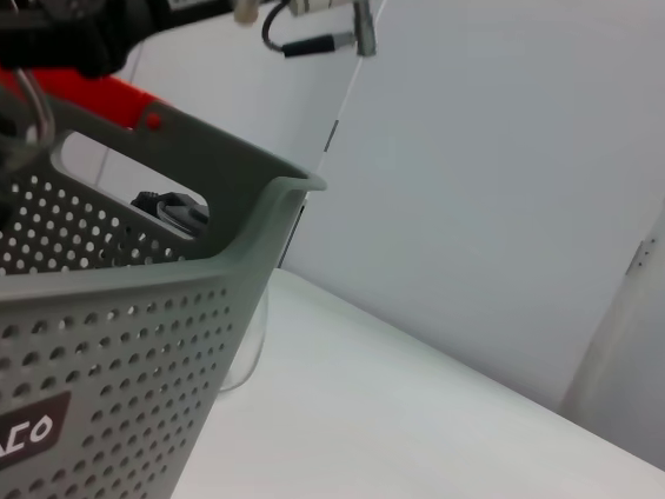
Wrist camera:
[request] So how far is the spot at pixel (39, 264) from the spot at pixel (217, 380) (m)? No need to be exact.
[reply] approximately 0.16 metres
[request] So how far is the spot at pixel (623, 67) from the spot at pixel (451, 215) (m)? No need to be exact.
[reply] approximately 0.26 metres
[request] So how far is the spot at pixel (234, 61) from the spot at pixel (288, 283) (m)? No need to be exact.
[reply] approximately 0.31 metres
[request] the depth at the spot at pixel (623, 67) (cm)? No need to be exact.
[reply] approximately 83 centimetres
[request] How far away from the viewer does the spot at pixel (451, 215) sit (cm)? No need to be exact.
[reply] approximately 90 centimetres
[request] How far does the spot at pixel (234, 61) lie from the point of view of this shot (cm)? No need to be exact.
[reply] approximately 70 centimetres
